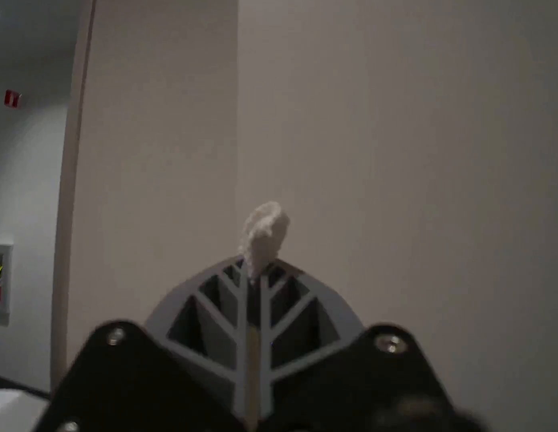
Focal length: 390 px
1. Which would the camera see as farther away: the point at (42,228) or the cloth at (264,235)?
the point at (42,228)
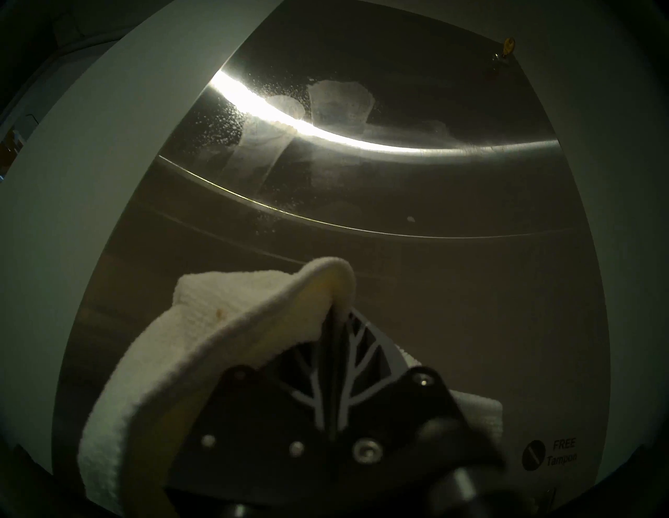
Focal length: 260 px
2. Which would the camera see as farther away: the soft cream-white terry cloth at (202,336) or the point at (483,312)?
the point at (483,312)
